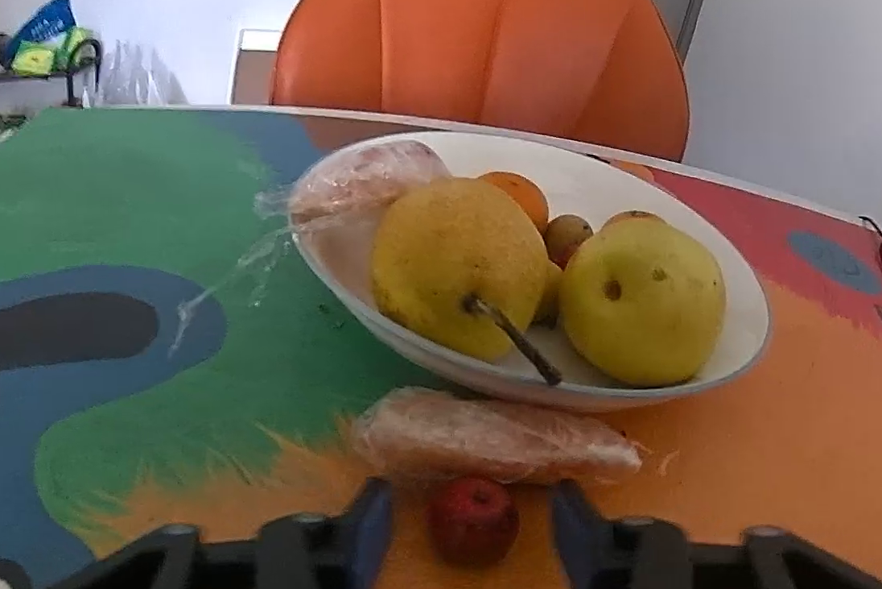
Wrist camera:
Prompt: Which is the closer of the two, the plastic-wrapped pinkish fruit or the worktop?
Response: plastic-wrapped pinkish fruit

Prompt: Find the distance between the white oval bowl at pixel (739, 328) and the worktop at pixel (844, 442). Report lengths in cm. Just the number.
Response: 8.3

Prompt: At what distance from the camera does the small red apple appear, in cm? Just the number.
Response: 15.0

Prompt: Please identify which of the orange chair and the white oval bowl is nearest the camera.
Response: white oval bowl

Prompt: Planning a pinch grasp on the small red apple: how wide is it, in cm? Just the number.
Response: 2.5

